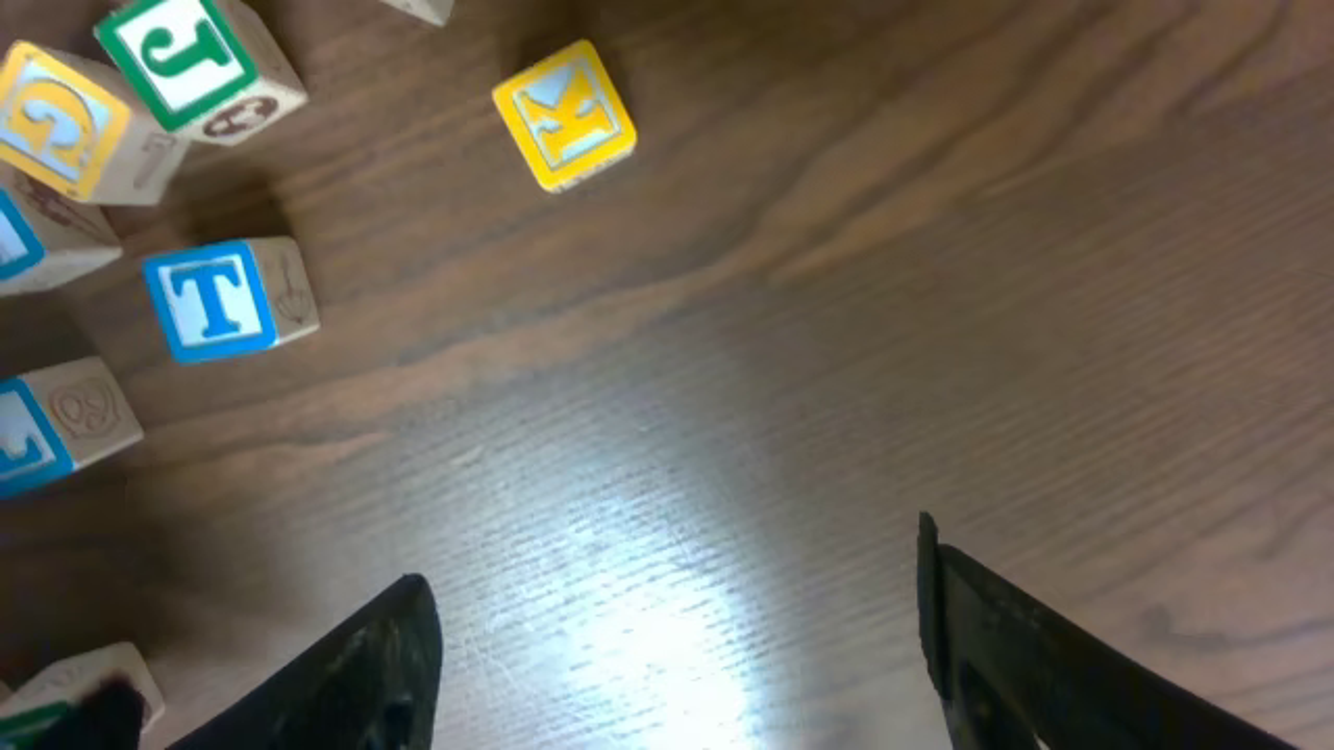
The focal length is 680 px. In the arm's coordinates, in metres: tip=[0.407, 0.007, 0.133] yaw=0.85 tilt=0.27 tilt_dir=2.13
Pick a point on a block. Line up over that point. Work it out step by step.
Block: at (557, 103)
Going straight down, the gripper lands at: (630, 402)
Gap right in the image ≈ -0.020 m
Gap up in the image ≈ 0.091 m
Image right, in the arm's axes = (cos(yaw), sin(yaw)) = (cos(0.85), sin(0.85)) = (0.660, 0.751)
Image up, in the arm's axes = (-sin(yaw), cos(yaw)) = (-0.751, 0.660)
Move = gap right × image right + gap up × image up = -0.020 × (0.660, 0.751) + 0.091 × (-0.751, 0.660) = (-0.082, 0.045) m
Goal = tip + move = (0.407, 0.007) + (-0.082, 0.045) = (0.325, 0.052) m
Length of the move = √((-0.082)² + 0.045²) = 0.094 m
Lined up before moving (within 0.02 m)? 0.094 ≥ 0.02, so no
